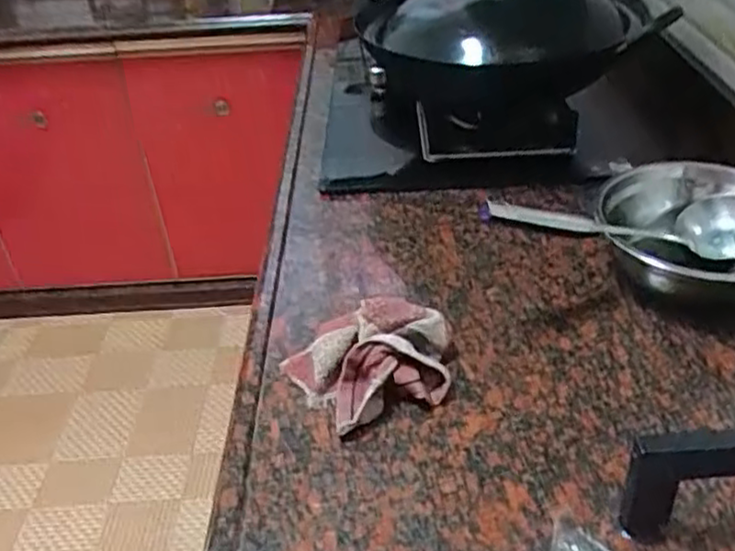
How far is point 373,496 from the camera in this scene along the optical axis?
54.5 centimetres

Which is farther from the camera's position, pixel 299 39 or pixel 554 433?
pixel 299 39

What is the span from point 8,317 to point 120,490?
0.706 metres

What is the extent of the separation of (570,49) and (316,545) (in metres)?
0.634

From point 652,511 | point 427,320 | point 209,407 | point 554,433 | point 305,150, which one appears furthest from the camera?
point 209,407

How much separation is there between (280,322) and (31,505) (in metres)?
1.243

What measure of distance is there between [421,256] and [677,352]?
288 mm

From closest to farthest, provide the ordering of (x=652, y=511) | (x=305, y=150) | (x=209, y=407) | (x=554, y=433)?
(x=652, y=511)
(x=554, y=433)
(x=305, y=150)
(x=209, y=407)

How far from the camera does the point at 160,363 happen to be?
1.879 m

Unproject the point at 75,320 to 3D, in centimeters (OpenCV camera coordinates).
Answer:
(-82.4, 12.6, 204.9)

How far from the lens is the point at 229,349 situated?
199.3 cm

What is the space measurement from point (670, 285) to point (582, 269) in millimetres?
95

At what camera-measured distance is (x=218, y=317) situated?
2060 mm

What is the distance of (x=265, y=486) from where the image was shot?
562 mm

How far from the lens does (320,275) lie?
0.775m

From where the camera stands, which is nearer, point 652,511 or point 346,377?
point 652,511

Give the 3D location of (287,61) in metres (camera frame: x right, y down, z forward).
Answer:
(-0.181, -0.483, 1.621)

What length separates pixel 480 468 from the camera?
55.8 cm

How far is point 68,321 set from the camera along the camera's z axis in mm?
2039

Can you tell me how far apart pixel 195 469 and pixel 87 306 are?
683 millimetres

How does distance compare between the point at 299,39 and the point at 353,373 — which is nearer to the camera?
the point at 353,373

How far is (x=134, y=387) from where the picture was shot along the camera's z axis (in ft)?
6.090

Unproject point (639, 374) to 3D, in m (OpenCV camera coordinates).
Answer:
(0.243, 0.088, 0.627)
